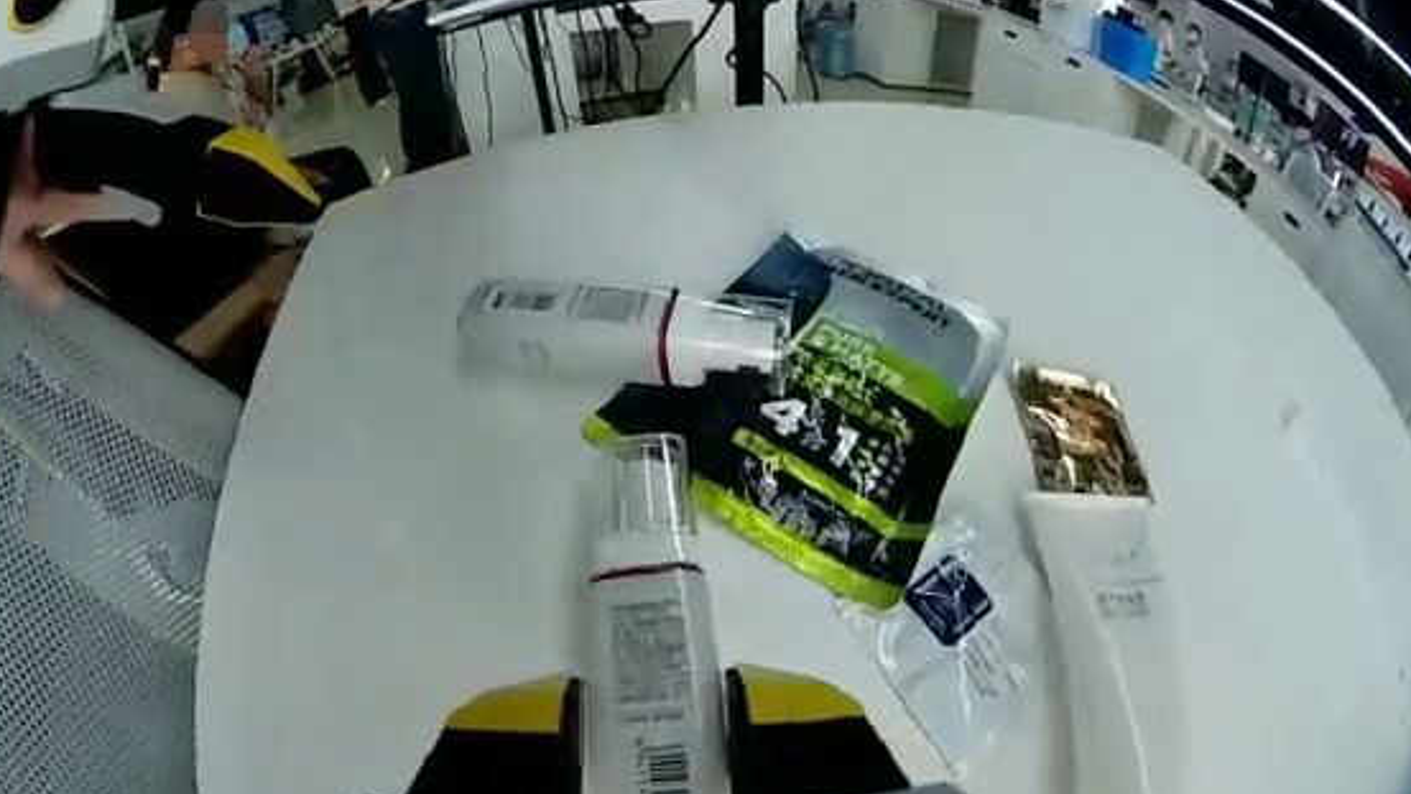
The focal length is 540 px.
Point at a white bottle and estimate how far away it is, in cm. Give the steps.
Position in the image: (628, 335)
Endpoints: (620, 379), (627, 289)
Size in pixels = √((627 - 620)² + (379 - 289)²) = 90 px
Actual size ≈ 3.1 cm
Distance from the camera = focal length × actual size / size in pixels = 540 × 3.1 / 90 = 18.6 cm
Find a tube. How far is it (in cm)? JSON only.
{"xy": [1095, 552], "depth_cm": 12.8}
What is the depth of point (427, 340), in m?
0.223
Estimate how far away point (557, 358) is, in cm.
18.9
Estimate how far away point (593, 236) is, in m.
0.265
